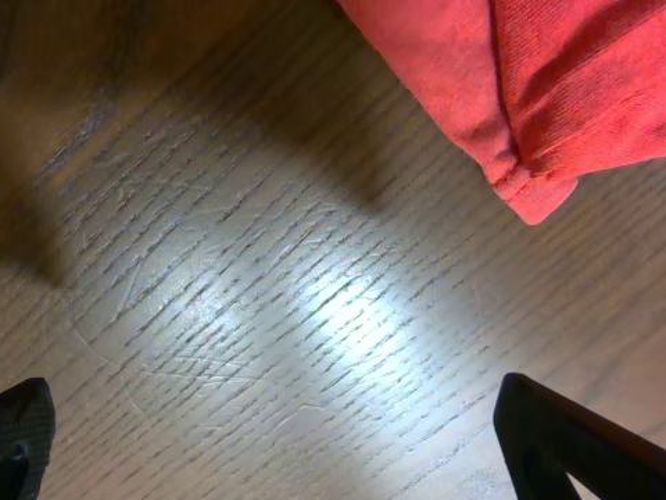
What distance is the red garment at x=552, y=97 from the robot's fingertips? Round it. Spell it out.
Four inches
